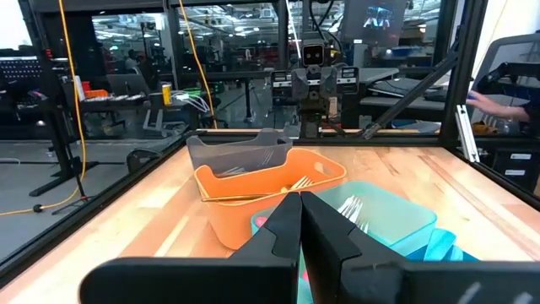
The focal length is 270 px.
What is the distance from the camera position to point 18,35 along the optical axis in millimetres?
3061

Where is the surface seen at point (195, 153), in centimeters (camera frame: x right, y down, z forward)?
(-16.5, -0.3, 58.5)

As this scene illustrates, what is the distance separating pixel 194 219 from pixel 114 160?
3.041 meters

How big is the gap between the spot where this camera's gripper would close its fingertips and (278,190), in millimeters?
396

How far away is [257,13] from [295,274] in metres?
3.924

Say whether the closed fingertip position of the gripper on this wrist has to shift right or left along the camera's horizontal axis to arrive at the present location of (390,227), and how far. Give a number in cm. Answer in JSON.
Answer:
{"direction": "right", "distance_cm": 14.5}

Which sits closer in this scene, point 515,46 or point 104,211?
point 104,211

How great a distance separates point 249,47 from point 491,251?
12.090 ft

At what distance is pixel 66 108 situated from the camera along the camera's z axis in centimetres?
203.7

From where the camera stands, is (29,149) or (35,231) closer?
(35,231)

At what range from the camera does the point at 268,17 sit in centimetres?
350.9

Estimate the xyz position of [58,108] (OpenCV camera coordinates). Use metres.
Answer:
(-1.594, -0.345, 2.014)

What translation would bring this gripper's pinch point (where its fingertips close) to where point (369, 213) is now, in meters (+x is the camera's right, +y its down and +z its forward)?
(0.127, 0.064, 0.277)

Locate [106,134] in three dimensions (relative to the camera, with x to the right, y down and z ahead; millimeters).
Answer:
(-2180, -264, 3570)

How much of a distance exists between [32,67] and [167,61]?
69.35 inches

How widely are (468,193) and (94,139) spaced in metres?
4.124

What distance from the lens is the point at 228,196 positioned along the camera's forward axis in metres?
0.459

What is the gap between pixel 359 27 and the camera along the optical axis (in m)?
1.124

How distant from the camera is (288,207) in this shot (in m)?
0.088

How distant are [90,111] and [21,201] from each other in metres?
1.015

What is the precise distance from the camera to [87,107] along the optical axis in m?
2.015

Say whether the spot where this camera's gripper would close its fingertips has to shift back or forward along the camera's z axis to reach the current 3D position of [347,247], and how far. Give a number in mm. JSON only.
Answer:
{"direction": "back", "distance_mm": 47}

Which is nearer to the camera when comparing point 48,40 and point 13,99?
point 13,99

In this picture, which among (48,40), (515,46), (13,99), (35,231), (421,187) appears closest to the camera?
(421,187)

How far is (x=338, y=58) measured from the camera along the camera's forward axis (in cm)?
59.8

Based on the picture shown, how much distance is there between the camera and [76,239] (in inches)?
15.22

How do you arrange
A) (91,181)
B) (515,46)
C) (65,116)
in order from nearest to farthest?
(515,46) → (65,116) → (91,181)
